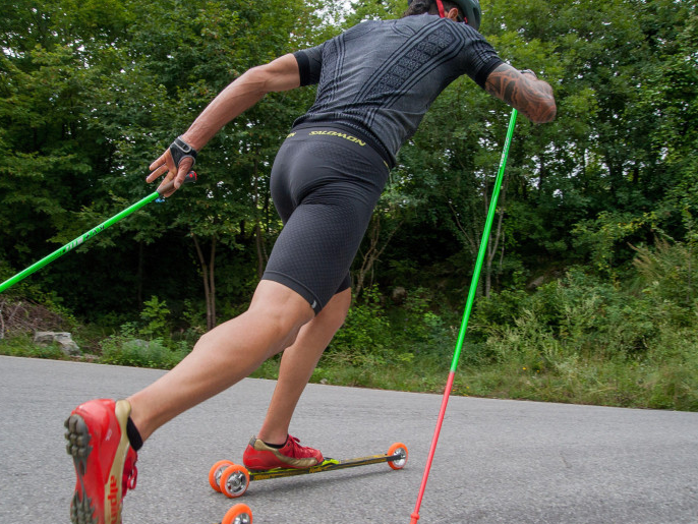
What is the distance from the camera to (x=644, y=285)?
10.4m

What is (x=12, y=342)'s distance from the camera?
22.1ft

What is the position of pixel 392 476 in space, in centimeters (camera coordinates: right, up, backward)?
(19, -94, -228)

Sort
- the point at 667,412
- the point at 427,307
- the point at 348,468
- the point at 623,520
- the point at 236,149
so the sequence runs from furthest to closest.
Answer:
1. the point at 427,307
2. the point at 236,149
3. the point at 667,412
4. the point at 348,468
5. the point at 623,520

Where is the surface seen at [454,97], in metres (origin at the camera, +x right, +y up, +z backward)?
(2.39, 3.75, -12.14)

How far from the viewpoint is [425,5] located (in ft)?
6.64

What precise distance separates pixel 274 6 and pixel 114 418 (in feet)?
42.3

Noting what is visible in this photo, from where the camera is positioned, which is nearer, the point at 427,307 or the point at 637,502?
the point at 637,502

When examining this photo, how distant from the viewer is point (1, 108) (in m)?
12.2

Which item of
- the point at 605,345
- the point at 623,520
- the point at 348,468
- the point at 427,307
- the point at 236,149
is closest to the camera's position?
the point at 623,520

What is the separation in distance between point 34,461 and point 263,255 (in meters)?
12.2

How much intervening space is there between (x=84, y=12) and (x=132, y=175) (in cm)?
622

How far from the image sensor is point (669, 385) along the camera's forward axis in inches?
224

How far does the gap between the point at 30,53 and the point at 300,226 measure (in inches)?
577

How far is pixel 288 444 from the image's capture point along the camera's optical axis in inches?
81.1

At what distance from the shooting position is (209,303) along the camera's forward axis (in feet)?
45.5

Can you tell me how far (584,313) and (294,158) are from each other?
342 inches

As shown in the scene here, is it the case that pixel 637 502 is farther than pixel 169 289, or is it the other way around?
pixel 169 289

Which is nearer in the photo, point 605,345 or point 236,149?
point 605,345

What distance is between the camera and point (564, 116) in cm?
1276

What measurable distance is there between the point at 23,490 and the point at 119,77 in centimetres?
1177

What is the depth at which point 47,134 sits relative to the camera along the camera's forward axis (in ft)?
44.6

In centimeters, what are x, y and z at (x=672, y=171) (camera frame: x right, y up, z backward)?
(784, 219, -1309)
